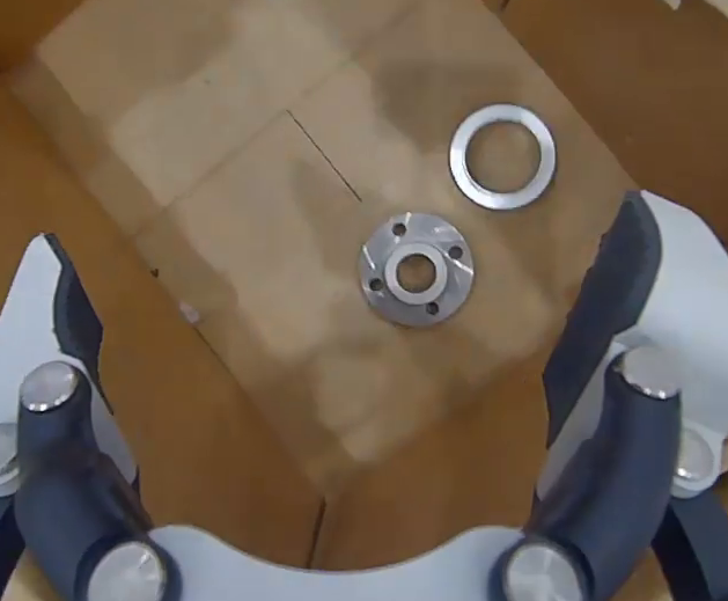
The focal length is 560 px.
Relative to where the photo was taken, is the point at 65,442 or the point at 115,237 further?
the point at 115,237

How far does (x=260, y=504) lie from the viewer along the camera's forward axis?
26.3cm

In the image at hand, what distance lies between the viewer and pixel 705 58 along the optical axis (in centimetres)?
15.3

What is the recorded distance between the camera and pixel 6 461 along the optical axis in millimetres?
83

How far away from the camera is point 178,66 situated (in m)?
0.28

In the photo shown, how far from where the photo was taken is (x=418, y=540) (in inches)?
9.25

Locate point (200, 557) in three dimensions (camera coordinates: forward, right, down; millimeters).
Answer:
(68, -18, 28)

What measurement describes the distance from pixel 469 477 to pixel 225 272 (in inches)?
5.95

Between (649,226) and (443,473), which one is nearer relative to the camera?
(649,226)

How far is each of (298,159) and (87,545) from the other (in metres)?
0.23

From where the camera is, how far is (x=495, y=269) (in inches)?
11.22

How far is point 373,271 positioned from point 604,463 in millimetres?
220

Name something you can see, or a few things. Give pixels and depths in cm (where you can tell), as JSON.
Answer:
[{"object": "flat ring", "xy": [502, 158]}, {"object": "flange disc", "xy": [417, 268], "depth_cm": 28.6}]

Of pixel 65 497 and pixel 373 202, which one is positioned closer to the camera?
pixel 65 497

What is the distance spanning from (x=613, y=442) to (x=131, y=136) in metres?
0.28

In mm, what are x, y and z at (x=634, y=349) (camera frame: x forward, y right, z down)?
(76, 35, 7)

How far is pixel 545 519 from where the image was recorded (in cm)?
6.9

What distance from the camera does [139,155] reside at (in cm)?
28.8
